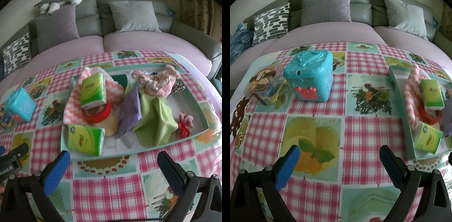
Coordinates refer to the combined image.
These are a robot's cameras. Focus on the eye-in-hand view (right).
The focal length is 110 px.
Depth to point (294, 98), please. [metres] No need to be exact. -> 0.23 m
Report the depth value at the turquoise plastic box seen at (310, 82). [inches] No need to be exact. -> 6 in
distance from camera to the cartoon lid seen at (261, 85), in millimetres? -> 182 mm
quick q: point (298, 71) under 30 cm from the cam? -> Yep
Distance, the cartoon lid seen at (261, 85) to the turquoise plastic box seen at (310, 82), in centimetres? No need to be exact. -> 13 cm
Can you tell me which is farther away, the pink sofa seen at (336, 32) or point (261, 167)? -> The pink sofa seen at (336, 32)
